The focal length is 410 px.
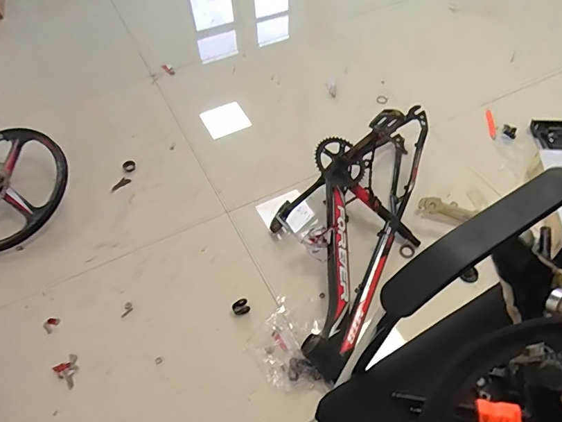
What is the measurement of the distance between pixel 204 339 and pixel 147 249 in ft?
1.124

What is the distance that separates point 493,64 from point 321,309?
53.80 inches

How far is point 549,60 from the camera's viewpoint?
170.6 centimetres

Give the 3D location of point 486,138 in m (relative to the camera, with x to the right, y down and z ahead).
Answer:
(0.754, -0.266, 1.469)

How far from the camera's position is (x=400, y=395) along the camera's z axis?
1.779 feet

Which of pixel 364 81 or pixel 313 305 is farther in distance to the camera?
pixel 364 81

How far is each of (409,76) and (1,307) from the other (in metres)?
1.638

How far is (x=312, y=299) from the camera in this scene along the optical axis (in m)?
1.096

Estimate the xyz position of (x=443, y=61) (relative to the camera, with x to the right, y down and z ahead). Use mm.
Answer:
(706, -647, 1738)

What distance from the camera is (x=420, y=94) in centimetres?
164.8

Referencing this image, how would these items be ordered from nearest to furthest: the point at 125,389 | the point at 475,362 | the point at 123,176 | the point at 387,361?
1. the point at 475,362
2. the point at 387,361
3. the point at 125,389
4. the point at 123,176

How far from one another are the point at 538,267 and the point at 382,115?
28.95 inches

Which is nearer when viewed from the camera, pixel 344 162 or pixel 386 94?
pixel 344 162

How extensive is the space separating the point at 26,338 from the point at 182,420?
47.7 centimetres

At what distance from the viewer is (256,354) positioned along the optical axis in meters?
1.029

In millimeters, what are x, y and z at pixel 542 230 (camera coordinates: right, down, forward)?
(753, 57, 1146)

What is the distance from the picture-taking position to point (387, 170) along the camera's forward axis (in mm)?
1439

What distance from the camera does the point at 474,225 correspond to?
1.502ft

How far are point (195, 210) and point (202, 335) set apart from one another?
1.388 ft

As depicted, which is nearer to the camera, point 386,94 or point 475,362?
point 475,362

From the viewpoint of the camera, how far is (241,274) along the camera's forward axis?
1.158 meters

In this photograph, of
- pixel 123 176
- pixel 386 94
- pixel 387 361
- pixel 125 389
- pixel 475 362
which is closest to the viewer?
pixel 475 362

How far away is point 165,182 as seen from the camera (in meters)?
1.408
